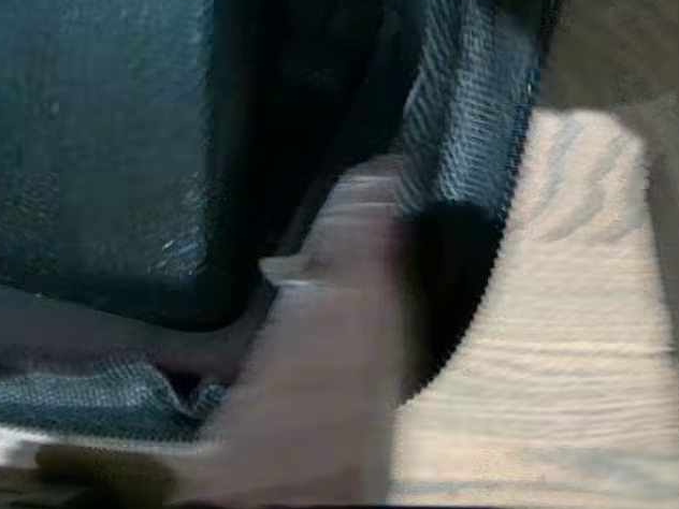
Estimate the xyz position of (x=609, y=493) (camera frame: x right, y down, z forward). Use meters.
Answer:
(0.163, 0.146, 0.404)

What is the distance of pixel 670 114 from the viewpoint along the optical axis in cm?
24.5

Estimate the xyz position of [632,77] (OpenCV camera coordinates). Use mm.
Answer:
(108, -66, 240)

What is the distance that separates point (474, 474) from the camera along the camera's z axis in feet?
1.351

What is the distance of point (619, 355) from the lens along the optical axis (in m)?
0.331

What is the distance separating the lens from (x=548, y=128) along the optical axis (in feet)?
0.851

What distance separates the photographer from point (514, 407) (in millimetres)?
369

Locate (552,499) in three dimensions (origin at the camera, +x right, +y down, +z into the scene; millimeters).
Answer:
(131, 152, 417)

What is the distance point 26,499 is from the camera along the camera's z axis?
0.432 metres

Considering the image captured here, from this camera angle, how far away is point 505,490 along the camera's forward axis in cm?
41.8

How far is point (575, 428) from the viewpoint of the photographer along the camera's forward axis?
0.371 metres

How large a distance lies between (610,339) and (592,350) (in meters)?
0.012

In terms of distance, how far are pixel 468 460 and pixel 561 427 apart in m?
0.061

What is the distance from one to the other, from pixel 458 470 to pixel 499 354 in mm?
104

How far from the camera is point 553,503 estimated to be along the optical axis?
16.49 inches
